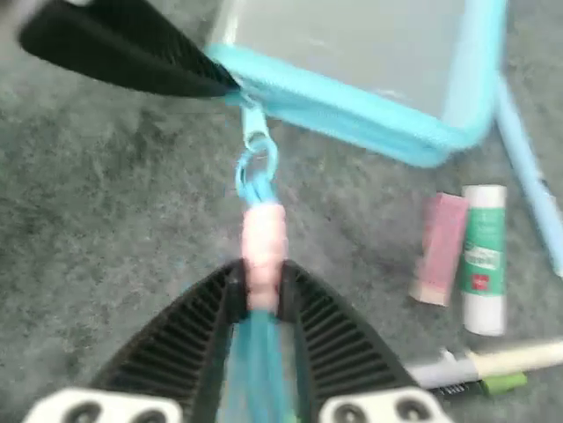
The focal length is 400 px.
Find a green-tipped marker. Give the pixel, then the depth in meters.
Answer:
[504,384], 0.224 meters

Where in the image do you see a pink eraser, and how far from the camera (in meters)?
[438,248], 0.210 meters

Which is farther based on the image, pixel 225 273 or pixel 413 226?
pixel 413 226

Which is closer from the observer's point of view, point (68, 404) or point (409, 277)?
point (68, 404)

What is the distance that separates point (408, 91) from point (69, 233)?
0.19m

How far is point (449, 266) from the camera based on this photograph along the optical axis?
211 millimetres

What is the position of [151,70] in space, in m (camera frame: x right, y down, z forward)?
(-0.042, -0.042, 0.120)

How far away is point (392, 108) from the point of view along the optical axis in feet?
0.57

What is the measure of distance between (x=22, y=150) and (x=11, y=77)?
3.6 cm

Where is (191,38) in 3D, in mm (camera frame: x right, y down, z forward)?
(-50, -88, 203)

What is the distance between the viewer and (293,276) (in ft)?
0.42

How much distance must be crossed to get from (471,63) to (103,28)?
18.4 cm

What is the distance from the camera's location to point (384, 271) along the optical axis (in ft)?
0.73

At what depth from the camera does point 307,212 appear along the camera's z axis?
0.21m

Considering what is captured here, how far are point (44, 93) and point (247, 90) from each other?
4.20 inches

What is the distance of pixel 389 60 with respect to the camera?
21.7cm

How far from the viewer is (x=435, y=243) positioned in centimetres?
21.0

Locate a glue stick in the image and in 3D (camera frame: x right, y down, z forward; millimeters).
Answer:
(481,261), at (102, 26, 213)

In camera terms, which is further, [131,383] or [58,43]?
[58,43]

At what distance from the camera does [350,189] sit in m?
0.22
